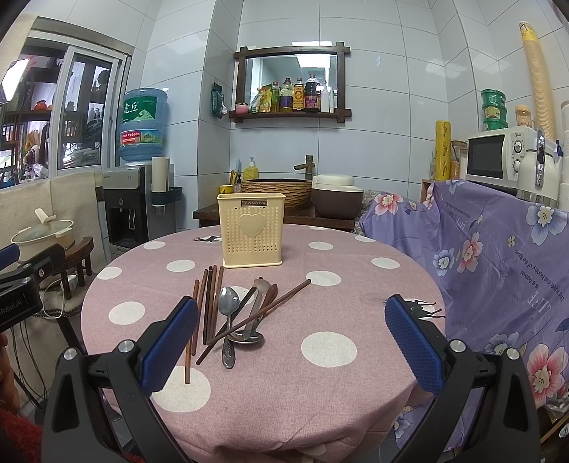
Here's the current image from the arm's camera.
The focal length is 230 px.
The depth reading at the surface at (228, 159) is 1474 mm.
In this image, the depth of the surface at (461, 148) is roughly 943 mm.
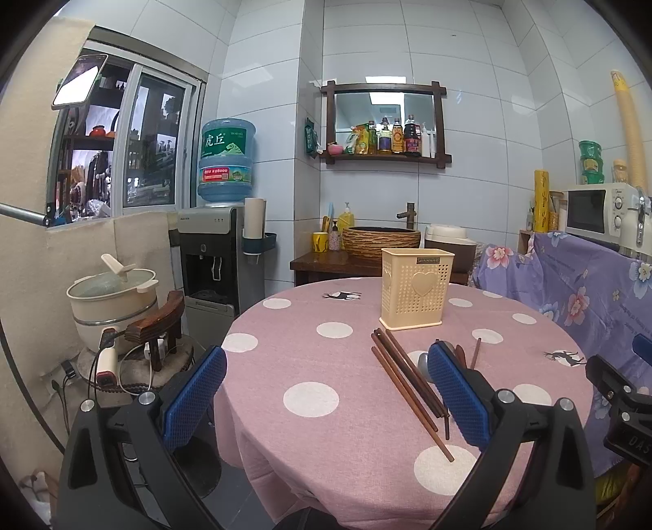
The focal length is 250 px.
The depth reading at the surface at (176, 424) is 61 mm.
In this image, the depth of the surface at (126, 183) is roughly 766 mm.
